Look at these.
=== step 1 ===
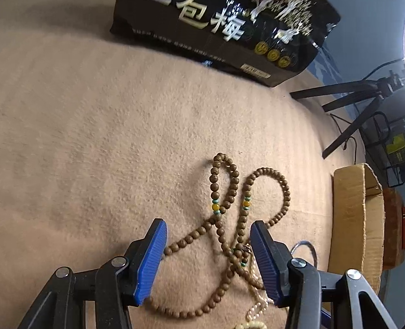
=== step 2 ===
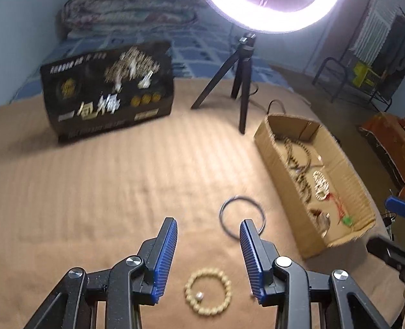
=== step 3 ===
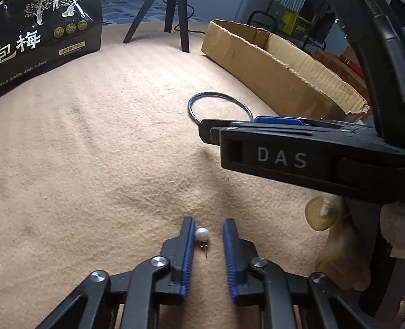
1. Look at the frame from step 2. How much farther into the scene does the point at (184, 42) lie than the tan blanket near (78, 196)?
approx. 52.3 cm
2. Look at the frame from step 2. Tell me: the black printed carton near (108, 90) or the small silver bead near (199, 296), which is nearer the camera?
the small silver bead
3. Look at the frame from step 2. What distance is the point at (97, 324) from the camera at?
approx. 15.1 cm
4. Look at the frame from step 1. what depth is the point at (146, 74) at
approx. 16.9 cm
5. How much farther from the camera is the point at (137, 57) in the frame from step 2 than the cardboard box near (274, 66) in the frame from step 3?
8.9 cm
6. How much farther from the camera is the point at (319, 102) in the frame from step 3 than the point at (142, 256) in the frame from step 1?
9.2 cm
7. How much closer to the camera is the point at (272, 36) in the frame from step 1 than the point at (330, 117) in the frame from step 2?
115.0 cm
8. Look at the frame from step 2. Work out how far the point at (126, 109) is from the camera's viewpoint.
approx. 32.4 cm
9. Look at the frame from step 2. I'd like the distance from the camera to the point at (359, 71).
approx. 141.7 cm
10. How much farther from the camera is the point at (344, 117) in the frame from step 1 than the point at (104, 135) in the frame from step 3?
28.3 cm
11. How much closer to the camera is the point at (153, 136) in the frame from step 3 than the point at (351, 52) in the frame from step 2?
107.3 cm
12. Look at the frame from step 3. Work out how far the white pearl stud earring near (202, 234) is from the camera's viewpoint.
approx. 11.3 cm
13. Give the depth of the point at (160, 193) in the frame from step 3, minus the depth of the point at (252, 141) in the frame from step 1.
-8.2 cm
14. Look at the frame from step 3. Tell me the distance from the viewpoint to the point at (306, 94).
approx. 18.0 cm
